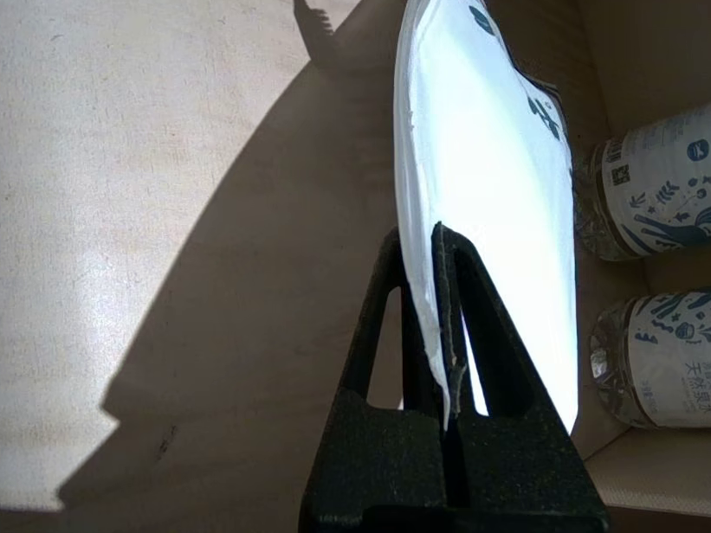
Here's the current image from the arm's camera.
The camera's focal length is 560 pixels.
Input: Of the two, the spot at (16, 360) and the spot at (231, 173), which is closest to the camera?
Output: spot at (16, 360)
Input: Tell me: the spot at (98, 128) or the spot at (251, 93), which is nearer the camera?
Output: spot at (98, 128)
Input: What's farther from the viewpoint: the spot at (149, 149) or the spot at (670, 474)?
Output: spot at (670, 474)
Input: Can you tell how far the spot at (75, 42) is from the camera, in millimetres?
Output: 161
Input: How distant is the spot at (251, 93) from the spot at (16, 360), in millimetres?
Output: 109
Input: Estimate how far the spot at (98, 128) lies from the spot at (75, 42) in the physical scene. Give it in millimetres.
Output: 26
